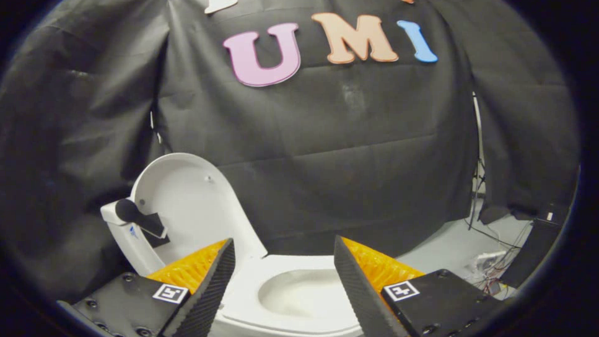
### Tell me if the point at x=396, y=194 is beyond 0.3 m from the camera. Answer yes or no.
Yes

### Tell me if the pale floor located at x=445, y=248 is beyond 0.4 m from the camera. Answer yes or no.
Yes

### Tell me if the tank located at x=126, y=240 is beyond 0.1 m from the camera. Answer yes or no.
Yes

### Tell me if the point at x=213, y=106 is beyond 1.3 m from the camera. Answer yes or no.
No

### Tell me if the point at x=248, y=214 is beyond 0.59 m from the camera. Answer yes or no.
Yes

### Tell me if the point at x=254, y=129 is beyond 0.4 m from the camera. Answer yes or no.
Yes

